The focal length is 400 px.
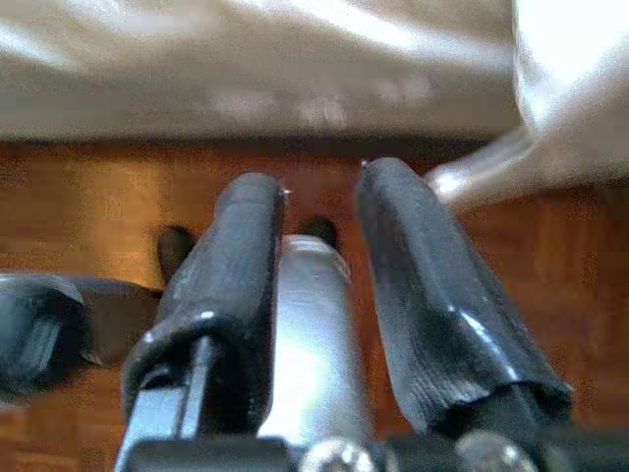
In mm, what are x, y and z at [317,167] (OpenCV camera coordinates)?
(8, -107, 656)

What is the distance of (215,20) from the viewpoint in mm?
248

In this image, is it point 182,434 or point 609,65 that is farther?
point 609,65

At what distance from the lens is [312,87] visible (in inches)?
12.61

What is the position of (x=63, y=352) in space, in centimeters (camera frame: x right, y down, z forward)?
(-19.4, 9.4, 30.2)

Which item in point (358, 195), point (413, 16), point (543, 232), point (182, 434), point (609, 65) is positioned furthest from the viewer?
point (543, 232)

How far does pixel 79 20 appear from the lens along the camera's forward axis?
252 mm

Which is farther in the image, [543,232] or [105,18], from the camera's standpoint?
[543,232]

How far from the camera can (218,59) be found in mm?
284

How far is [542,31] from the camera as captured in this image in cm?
17.1

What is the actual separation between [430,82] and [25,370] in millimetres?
356

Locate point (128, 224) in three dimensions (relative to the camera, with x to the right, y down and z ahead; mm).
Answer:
(-321, -12, 679)

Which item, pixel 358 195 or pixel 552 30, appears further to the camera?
pixel 552 30

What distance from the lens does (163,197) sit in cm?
67.3

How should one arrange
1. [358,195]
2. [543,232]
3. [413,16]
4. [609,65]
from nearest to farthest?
[358,195], [609,65], [413,16], [543,232]

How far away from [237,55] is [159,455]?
281 mm

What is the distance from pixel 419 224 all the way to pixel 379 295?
18 mm

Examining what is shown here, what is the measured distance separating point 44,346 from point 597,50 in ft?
1.213

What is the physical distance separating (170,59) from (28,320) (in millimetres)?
215

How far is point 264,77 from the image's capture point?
12.07 inches

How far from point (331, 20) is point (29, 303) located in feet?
0.955

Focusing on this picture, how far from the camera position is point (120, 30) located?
25.7 centimetres

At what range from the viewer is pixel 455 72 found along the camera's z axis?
0.269 metres
